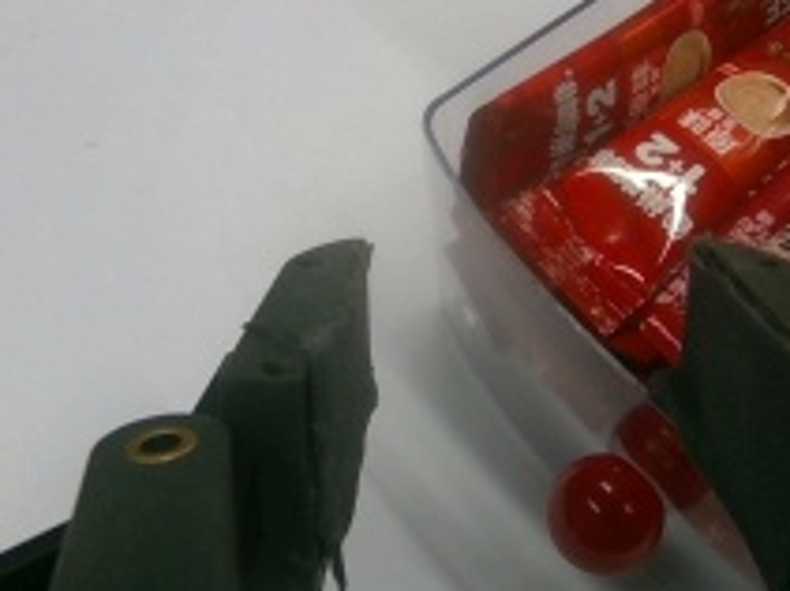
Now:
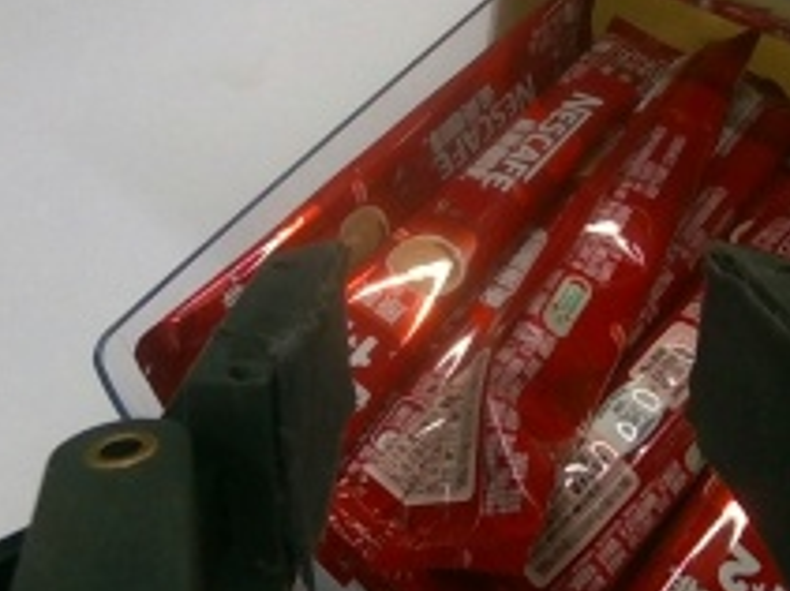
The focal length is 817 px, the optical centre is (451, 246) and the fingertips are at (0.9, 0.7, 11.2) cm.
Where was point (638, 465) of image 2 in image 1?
out of view
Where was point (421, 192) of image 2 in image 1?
[748, 30]
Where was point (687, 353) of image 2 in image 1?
out of view
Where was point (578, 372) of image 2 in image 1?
out of view
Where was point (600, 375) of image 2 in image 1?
out of view
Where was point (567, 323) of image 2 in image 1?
out of view
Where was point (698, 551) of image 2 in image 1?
out of view
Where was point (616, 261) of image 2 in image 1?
out of view
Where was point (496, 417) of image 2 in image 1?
out of view
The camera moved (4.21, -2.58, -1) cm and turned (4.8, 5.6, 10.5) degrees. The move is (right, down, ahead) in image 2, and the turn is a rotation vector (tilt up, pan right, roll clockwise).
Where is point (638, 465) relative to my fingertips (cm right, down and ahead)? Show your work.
Same point in image 1: out of view, so can't triangulate
Depth ≈ 13.6 cm
Right of the camera = (x - centre x) × depth / focal length = (638 - 451) × 13.6 / 817 = 3.1 cm
Down from the camera = (y - centre y) × depth / focal length = (465 - 246) × 13.6 / 817 = 3.6 cm
Offset = (right, down, depth) - fingertips = (3.1, 3.6, 13.6) - (0.9, 0.7, 11.2) = (2.2, 2.9, 2.4) cm
Would closing now pinch that exact spot? no
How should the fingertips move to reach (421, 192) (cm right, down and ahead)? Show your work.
Same point in image 1: (748, 30)
Lens distortion: small
With the camera's turn undone = (748, 30) rotated by (-4.8, -5.6, -10.5) degrees = (620, 66)
Disparity in x = 620 - 421 = 199 px
Pixels from centre = 620 - 451 = 169 px
Depth = (focal length × move right - pixels from centre × move ahead) / disparity = (817 × 4.21 - 169 × (-1)) / 199 = (3439.57 - (-169)) / 199 = 3608.57 / 199 = 18.1 cm
Right of the camera = (x - centre x) × depth / focal length = (421 - 451) × 18.1 / 817 = -0.7 cm
Down from the camera = (y - centre y) × depth / focal length = (192 - 246) × 18.1 / 817 = -1.2 cm
Offset = (right, down, depth) - fingertips = (-0.7, -1.2, 18.1) - (0.9, 0.7, 11.2) = (-1.6, -1.9, 6.9) cm
Would closing now pinch that exact spot? no
